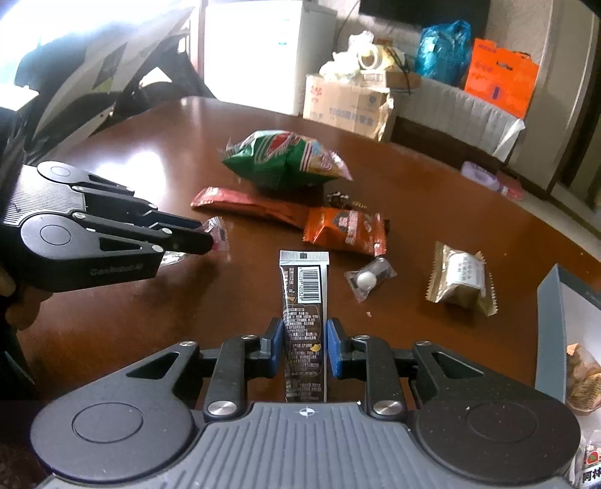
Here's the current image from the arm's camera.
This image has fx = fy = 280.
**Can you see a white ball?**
Yes.

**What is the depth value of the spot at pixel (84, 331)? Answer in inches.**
6.7 inches.

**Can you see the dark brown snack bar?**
Yes.

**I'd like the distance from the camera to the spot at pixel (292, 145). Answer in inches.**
10.6 inches.

